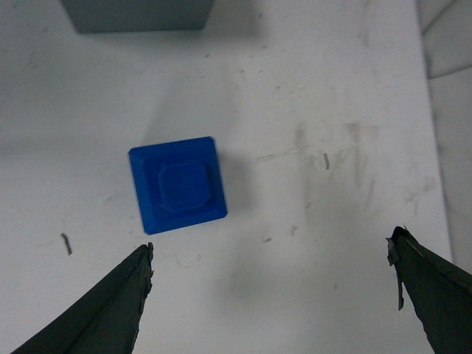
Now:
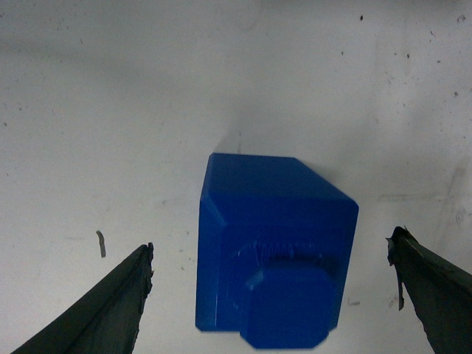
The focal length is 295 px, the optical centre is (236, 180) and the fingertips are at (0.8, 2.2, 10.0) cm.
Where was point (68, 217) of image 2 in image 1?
[35, 229]
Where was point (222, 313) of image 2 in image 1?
[154, 212]
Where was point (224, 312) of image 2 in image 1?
[157, 212]
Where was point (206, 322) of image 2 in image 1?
[148, 224]
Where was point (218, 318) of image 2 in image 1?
[155, 218]
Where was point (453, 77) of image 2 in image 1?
[273, 78]
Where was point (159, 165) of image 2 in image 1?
[100, 173]
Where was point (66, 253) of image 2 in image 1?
[38, 259]
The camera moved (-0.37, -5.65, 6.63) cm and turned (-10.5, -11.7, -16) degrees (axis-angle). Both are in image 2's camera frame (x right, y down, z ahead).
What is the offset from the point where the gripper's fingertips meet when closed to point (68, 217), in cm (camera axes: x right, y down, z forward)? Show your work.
In image 1: (35, 229)
Lens distortion: small
Without the rotation = (35, 229) rotated by (10.5, 11.7, 16) degrees = (115, 129)
Shift in y = 129 − 217 = -88 px
Pixels from centre = 129 − 180 = -51 px
Depth = (focal length × move down − pixels from centre × move ahead) / shift = (295 × (-5.65) − (-51) × 6.63) / (-88) = (-1666.75 − (-338.13)) / (-88) = -1328.62 / (-88) = 15.1 cm
Right of the camera = (x − centre x) × depth / focal length = (68 − 236) × 15.1 / 295 = -8.6 cm
Down from the camera = (y − centre y) × depth / focal length = (217 − 180) × 15.1 / 295 = 1.9 cm
Offset = (right, down, depth) − fingertips = (-8.6, 1.9, 15.1) − (0.8, 2.2, 10.0) = (-9.4, -0.3, 5.1) cm
Is that point where the fingertips would close? no
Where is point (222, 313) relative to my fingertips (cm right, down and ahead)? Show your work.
In image 1: (154, 212)
Lens distortion: small
Without the rotation = (154, 212) rotated by (10.5, 11.7, 16) degrees = (218, 143)
Shift in y = 143 − 313 = -170 px
Pixels from centre = 143 − 180 = -37 px
Depth = (focal length × move down − pixels from centre × move ahead) / shift = (295 × (-5.65) − (-37) × 6.63) / (-170) = (-1666.75 − (-245.31)) / (-170) = -1421.44 / (-170) = 8.4 cm
Right of the camera = (x − centre x) × depth / focal length = (222 − 236) × 8.4 / 295 = -0.4 cm
Down from the camera = (y − centre y) × depth / focal length = (313 − 180) × 8.4 / 295 = 3.8 cm
Offset = (right, down, depth) − fingertips = (-0.4, 3.8, 8.4) − (0.8, 2.2, 10.0) = (-1.2, 1.6, -1.6) cm
Is that point where the fingertips would close? yes
